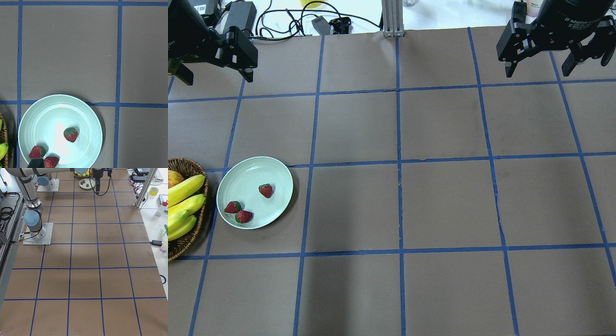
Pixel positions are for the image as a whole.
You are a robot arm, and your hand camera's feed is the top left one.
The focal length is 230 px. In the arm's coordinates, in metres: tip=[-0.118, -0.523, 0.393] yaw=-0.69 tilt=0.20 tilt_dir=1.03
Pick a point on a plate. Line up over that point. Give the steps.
Plate: at (58, 111)
Going straight down, the gripper lands at: (110, 122)
Offset right in the image ≈ -0.123 m
Offset up in the image ≈ 0.028 m
Image right, in the arm's axes = (cos(yaw), sin(yaw)) = (cos(-0.69), sin(-0.69)) = (0.771, -0.637)
Image up, in the arm's axes = (-sin(yaw), cos(yaw)) = (0.637, 0.771)
Move = offset right · image right + offset up · image up = -0.123 · (0.771, -0.637) + 0.028 · (0.637, 0.771) = (-0.077, 0.100) m
Goal = tip + move = (-0.118, -0.523) + (-0.077, 0.100) = (-0.195, -0.423) m
Distance to move = √((-0.077)² + 0.100²) = 0.126 m
Already lined up (within 0.02 m)? 0.126 ≥ 0.02, so no
